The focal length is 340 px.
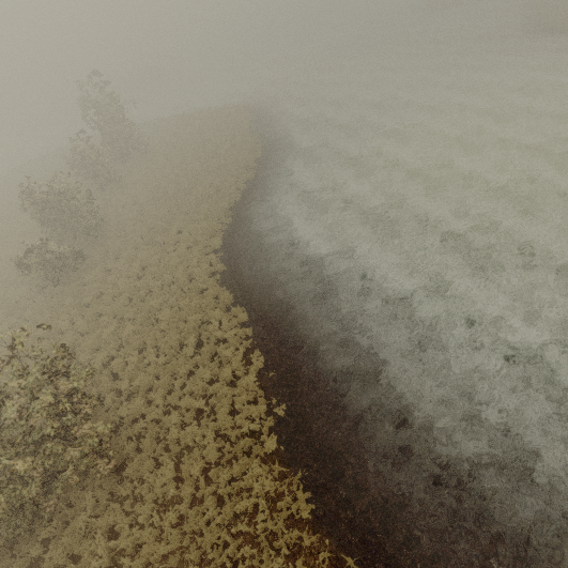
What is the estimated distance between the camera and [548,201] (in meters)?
17.4

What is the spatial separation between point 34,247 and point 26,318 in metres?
4.08

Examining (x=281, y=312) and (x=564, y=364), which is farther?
(x=281, y=312)

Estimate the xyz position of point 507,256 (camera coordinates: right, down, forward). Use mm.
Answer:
(10312, -1289, 15324)

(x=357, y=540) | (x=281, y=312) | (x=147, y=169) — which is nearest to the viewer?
(x=357, y=540)

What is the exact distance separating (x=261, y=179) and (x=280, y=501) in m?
21.5

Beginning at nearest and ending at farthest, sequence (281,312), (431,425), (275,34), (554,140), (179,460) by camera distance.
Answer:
(431,425) → (179,460) → (281,312) → (554,140) → (275,34)

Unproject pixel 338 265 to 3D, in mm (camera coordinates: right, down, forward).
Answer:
(2818, -937, 17318)

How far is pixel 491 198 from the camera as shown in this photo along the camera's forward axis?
735 inches

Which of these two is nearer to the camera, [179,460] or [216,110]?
[179,460]

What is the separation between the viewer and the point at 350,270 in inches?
665

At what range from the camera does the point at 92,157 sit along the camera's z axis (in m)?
27.8

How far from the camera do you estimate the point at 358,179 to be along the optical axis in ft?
76.3

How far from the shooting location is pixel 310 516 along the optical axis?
377 inches

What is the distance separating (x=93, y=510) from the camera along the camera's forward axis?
11.4m

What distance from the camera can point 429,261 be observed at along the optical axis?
16157mm

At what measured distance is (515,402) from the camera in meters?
10.7

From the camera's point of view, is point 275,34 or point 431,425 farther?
point 275,34

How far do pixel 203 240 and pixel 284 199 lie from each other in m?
6.26
